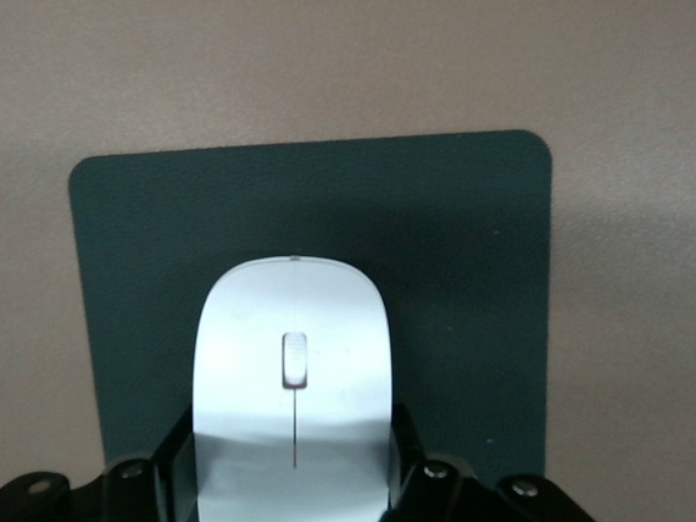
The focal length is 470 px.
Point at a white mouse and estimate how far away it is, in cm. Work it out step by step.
Pixel: (291, 367)
Edge pixels: (193, 404), (390, 404)
Span in the image = 390 − 193 = 197 px
Real span ≈ 5.4 cm
Distance from the camera = focal length × real span ÷ span in the image = 470 × 5.4 ÷ 197 = 12.9 cm
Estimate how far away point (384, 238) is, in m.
0.16
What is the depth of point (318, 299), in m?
0.13
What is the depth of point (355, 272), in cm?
13.2
